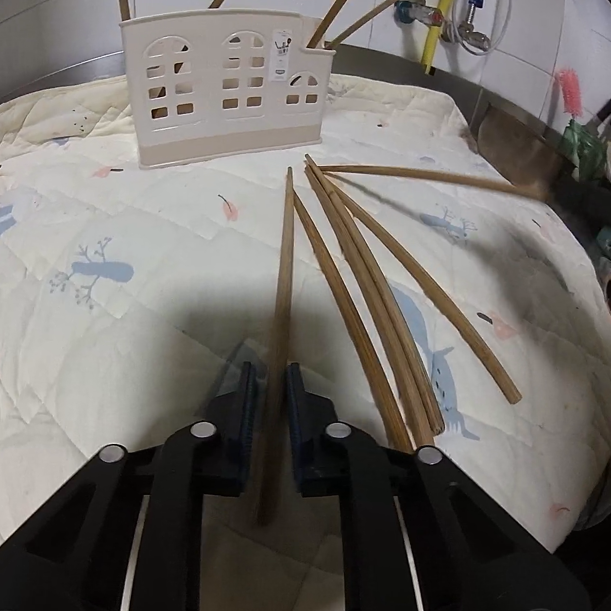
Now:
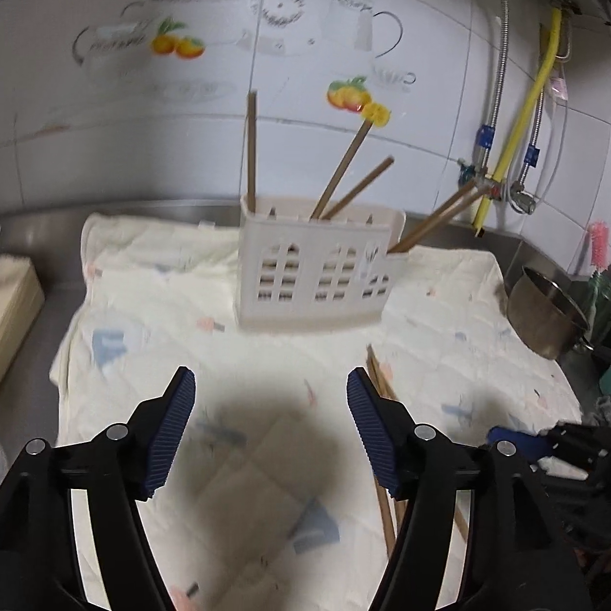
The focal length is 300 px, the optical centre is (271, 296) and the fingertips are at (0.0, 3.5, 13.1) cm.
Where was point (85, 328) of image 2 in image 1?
out of view
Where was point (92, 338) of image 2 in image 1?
out of view
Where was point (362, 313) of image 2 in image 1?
[292, 128]
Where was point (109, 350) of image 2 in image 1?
out of view
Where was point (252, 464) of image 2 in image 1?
[140, 302]
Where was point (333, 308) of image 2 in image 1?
[252, 119]
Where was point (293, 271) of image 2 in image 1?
[187, 75]
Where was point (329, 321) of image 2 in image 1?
[251, 137]
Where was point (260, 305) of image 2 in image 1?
[156, 127]
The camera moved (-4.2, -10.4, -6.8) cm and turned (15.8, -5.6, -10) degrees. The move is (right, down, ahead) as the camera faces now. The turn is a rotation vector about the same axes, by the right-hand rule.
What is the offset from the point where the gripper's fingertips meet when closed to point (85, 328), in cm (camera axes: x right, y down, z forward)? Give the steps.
Match in image 1: out of view, so can't triangulate
Depth ~ 28.4 cm
Right of the camera ~ -20.6 cm
Down from the camera ~ 3.5 cm
Offset = (right, down, depth) - fingertips = (-20.6, 3.5, 28.4) - (0.0, 3.5, 13.1) = (-20.6, 0.0, 15.3) cm
Would the fingertips close on that exact spot? no
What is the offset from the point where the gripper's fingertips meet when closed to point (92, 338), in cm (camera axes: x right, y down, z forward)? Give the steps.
Match in image 1: out of view, so can't triangulate
Depth ~ 27.9 cm
Right of the camera ~ -19.2 cm
Down from the camera ~ 4.5 cm
Offset = (right, down, depth) - fingertips = (-19.2, 4.5, 27.9) - (0.0, 3.5, 13.1) = (-19.2, 1.0, 14.8) cm
Would the fingertips close on that exact spot? no
